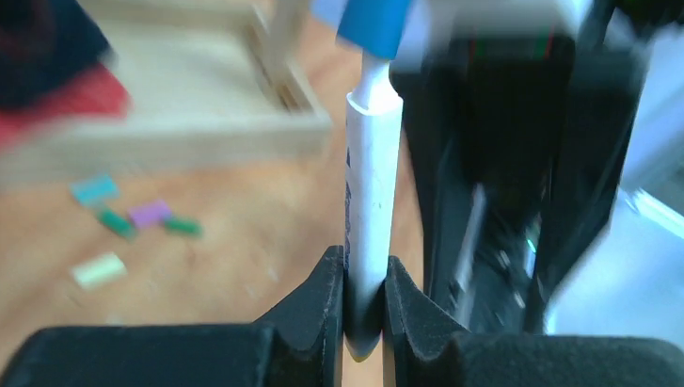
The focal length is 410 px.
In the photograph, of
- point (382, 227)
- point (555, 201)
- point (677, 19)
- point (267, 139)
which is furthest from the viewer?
point (267, 139)

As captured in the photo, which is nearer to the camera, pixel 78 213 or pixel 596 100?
pixel 596 100

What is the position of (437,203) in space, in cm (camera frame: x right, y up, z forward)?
(4.4, -0.5, 18.2)

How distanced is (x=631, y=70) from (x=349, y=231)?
105 mm

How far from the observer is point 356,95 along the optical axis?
8.6 centimetres

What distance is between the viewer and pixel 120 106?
16.12 inches

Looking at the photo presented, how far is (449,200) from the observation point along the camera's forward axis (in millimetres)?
188

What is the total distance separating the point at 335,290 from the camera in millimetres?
102

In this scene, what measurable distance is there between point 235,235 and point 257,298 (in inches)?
2.59

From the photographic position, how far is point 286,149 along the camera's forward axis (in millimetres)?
454

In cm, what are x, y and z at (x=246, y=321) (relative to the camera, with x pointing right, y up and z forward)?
(-7.8, -10.6, 33.6)

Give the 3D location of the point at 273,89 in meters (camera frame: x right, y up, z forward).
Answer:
(-0.083, 0.126, 0.508)

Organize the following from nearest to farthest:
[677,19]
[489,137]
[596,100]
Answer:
1. [596,100]
2. [489,137]
3. [677,19]

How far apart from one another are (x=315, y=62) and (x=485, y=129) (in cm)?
50.3

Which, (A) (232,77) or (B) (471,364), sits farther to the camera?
(A) (232,77)

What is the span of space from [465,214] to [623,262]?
53.6 cm

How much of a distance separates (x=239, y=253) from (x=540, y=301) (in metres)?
0.273

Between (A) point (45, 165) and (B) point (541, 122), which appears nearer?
(B) point (541, 122)

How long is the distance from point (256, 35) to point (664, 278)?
715 mm

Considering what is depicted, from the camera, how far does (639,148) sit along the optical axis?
2.292 ft

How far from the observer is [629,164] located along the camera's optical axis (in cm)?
72.2

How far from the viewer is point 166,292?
0.328 meters

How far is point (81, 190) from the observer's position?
0.360 m
